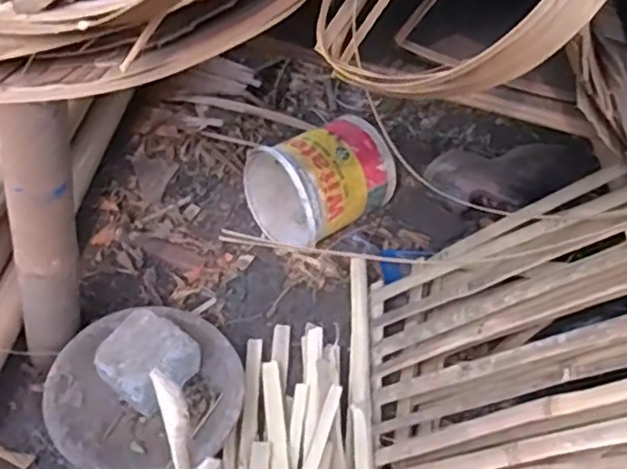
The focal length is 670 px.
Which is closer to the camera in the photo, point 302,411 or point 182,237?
point 302,411

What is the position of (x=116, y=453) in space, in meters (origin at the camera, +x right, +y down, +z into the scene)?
(-0.245, 0.272, 0.836)

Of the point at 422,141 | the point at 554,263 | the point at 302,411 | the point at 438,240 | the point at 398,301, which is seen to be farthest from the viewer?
the point at 422,141

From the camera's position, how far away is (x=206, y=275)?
3.507 ft

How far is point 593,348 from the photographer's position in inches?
28.69

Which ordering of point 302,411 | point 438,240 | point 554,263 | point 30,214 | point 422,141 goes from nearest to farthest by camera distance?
point 30,214 < point 554,263 < point 302,411 < point 438,240 < point 422,141

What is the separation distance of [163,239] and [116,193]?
0.426 ft

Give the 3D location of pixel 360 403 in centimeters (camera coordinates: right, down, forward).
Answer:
(6.3, 23.0, 92.0)

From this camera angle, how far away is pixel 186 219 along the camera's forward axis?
1139mm

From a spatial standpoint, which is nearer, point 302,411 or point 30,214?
point 30,214

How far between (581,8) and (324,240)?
89.4cm

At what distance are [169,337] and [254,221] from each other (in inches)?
13.49

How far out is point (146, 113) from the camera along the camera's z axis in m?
1.26

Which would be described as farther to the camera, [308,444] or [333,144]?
[333,144]

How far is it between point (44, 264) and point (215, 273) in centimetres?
33.4

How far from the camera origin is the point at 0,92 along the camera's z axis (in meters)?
0.35

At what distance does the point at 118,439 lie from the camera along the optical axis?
850 millimetres

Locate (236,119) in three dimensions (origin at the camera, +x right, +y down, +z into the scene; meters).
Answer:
(-0.148, -0.222, 1.301)

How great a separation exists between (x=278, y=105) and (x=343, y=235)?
0.36 m

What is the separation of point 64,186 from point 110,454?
0.35 meters

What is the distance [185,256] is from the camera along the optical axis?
42.80 inches

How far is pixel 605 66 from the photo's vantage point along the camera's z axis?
0.39 m

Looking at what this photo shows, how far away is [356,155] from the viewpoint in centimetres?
108.5
